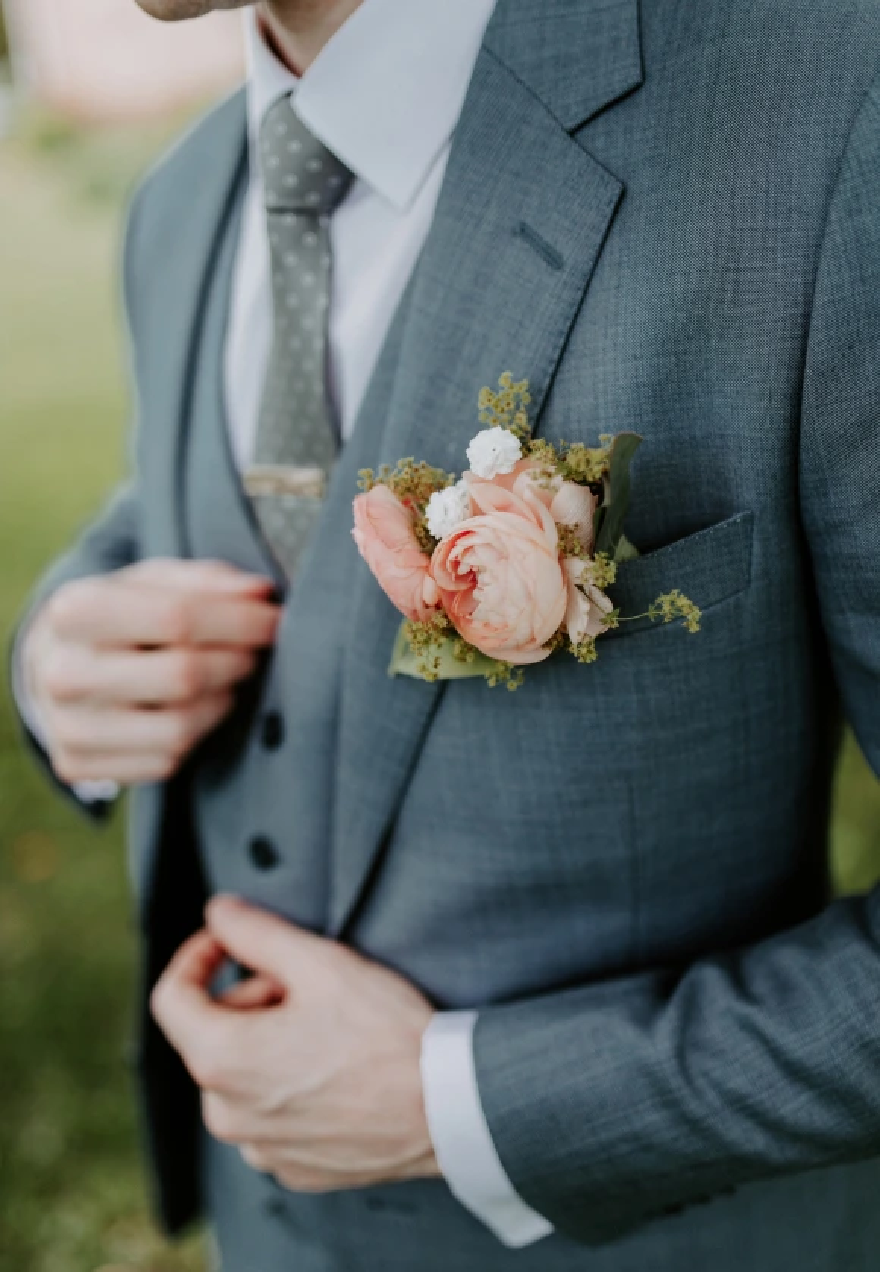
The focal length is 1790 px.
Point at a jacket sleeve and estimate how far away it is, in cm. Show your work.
Pixel: (87, 557)
Edges: (46, 771), (137, 198)
Span in the image = √((137 − 46)² + (771 − 198)²) = 580 px
Actual span ≈ 28.6 cm
Distance = focal length × actual span / span in the image = 1790 × 28.6 / 580 = 88.3 cm
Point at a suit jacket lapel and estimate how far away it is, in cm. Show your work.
Pixel: (182, 307)
Edges: (150, 548), (237, 93)
Span in the image = √((237 − 150)² + (548 − 93)²) = 463 px
Actual span ≈ 19.9 cm
Distance = focal length × actual span / span in the image = 1790 × 19.9 / 463 = 76.9 cm
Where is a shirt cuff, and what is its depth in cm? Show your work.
Pixel: (471, 1133)
Edges: (431, 1020), (510, 1248)
Span in the image = √((510 − 431)² + (1248 − 1020)²) = 241 px
Actual span ≈ 8.8 cm
Distance = focal length × actual span / span in the image = 1790 × 8.8 / 241 = 65.4 cm
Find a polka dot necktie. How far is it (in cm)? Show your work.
Pixel: (295, 334)
Edges: (286, 97), (290, 576)
Span in the image = √((290 − 286)² + (576 − 97)²) = 479 px
Actual span ≈ 18.7 cm
Distance = focal length × actual span / span in the image = 1790 × 18.7 / 479 = 69.9 cm
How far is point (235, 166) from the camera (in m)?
0.77
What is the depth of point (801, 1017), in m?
0.62
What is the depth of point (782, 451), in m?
0.59
